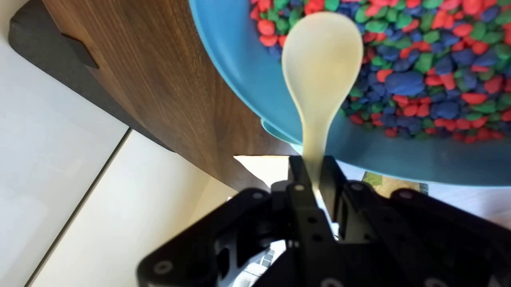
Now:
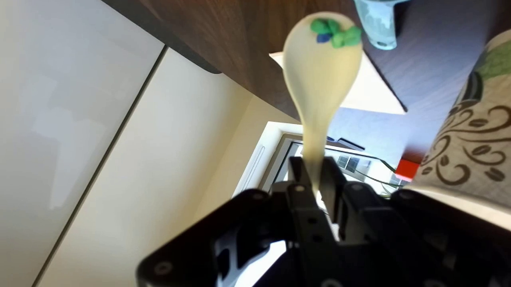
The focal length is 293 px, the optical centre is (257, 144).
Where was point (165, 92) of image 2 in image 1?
[125, 172]
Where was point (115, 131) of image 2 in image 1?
[69, 214]
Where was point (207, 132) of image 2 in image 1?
[167, 210]
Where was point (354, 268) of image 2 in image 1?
on the gripper
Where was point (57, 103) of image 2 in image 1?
[9, 187]
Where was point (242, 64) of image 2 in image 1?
[211, 160]
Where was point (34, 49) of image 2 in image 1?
out of view
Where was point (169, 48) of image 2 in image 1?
[133, 130]
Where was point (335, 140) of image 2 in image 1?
hidden
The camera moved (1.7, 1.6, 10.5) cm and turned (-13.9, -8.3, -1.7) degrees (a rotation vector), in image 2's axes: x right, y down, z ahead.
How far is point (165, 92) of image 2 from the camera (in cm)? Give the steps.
Same point in image 1: (125, 172)
Lens distortion: small
Without the rotation = (125, 172) rotated by (13.9, 8.3, 1.7) degrees = (173, 98)
Disparity in x = 173 - 165 = 8 px, too small to triangulate
Depth by eye ≈ 165.5 cm
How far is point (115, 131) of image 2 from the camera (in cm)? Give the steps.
Same point in image 1: (69, 214)
Lens distortion: small
Without the rotation = (69, 214) rotated by (13.9, 8.3, 1.7) degrees = (127, 135)
Disparity in x = 127 - 115 = 12 px
Pixels from centre = 127 - 257 = -130 px
Depth = (focal length · move right - pixels from centre · move ahead) / disparity = (293 · 1.7 - (-130) · 10.5) / 12 = (498.1 - (-1365)) / 12 = 1863.1 / 12 = 155.3 cm
